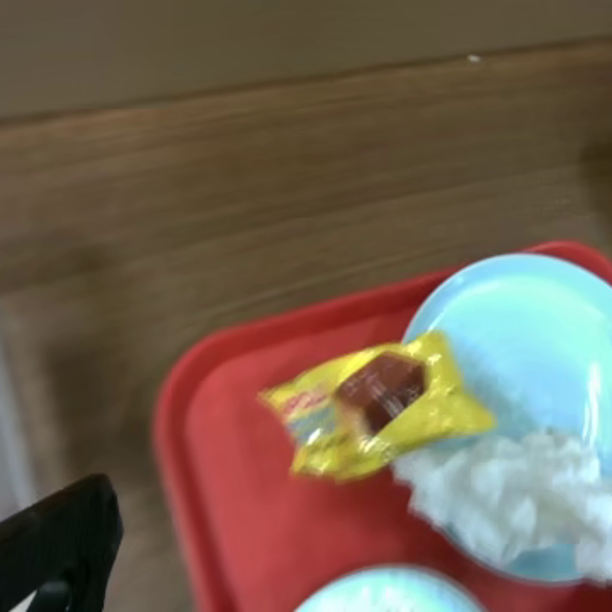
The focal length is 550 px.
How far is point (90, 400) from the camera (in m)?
0.28
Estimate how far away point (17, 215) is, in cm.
29.2
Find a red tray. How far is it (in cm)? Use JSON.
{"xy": [277, 529], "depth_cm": 28.0}
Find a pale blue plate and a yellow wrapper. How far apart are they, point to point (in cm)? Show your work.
Pale blue plate: pixel (556, 349), depth ≈ 34.5 cm
Yellow wrapper: pixel (379, 402), depth ≈ 24.8 cm
Offset in the image plane ≈ 11.0 cm
Depth offset = 34.5 - 24.8 = 9.7 cm
Straight-line distance = √(offset in the image plane² + depth offset²) = √(11.0² + 9.7²) = 14.7 cm
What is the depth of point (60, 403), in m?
0.27
